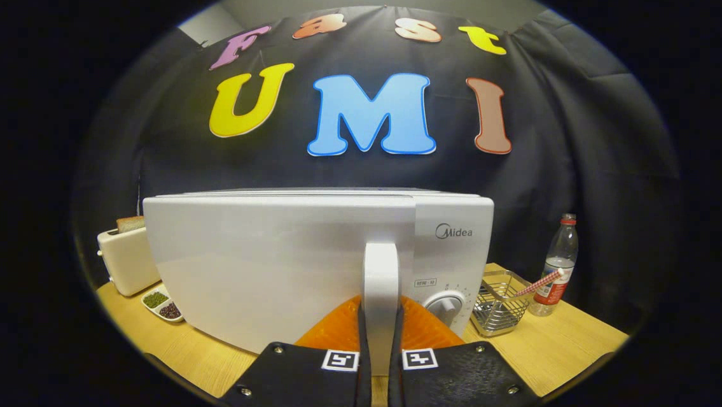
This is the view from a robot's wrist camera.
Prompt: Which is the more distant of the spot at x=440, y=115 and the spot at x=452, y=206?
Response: The spot at x=440, y=115

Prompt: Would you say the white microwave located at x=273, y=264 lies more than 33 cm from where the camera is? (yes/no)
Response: No

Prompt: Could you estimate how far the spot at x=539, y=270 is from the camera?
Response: 49 cm

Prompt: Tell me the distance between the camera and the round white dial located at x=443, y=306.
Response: 15 cm

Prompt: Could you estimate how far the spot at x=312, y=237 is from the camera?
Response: 15 cm

